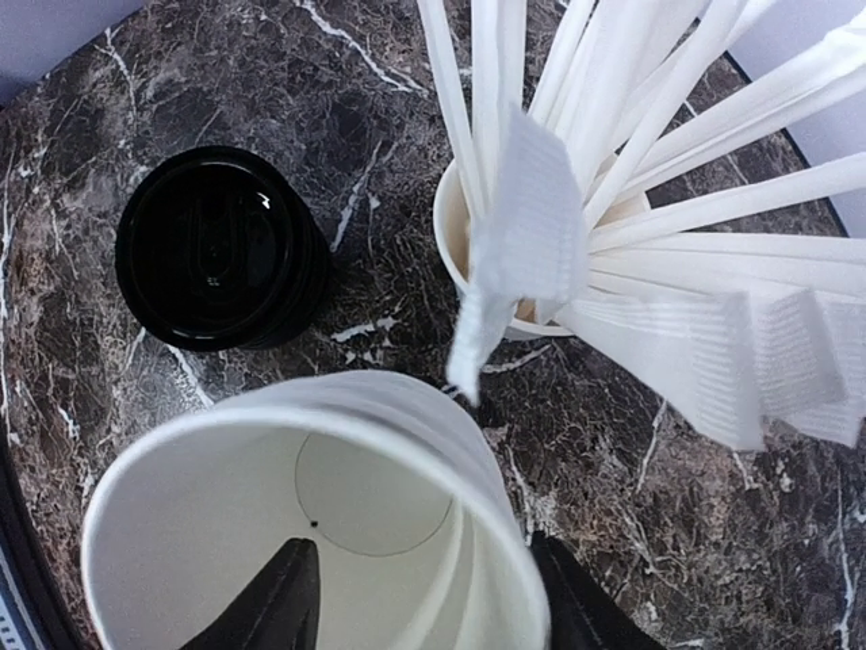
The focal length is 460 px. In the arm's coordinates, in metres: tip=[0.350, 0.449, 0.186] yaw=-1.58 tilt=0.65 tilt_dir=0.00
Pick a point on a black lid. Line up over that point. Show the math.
Black lid: pixel (211, 253)
Going straight down, the gripper lands at: (426, 474)
Gap right in the picture ≈ -0.097 m
Gap up in the picture ≈ 0.105 m
Picture right, in the arm's axes = (cos(yaw), sin(yaw)) = (cos(-1.58), sin(-1.58)) = (-0.009, -1.000)
Picture up, in the arm's axes = (-sin(yaw), cos(yaw)) = (1.000, -0.009)
Move = gap right × picture right + gap up × picture up = -0.097 × (-0.009, -1.000) + 0.105 × (1.000, -0.009) = (0.106, 0.096) m
New position = tip + move = (0.350, 0.449) + (0.106, 0.096) = (0.456, 0.545) m
Distance to move = √(0.106² + 0.096²) = 0.143 m
Lined up to begin with (within 0.02 m)? 0.143 ≥ 0.02, so no
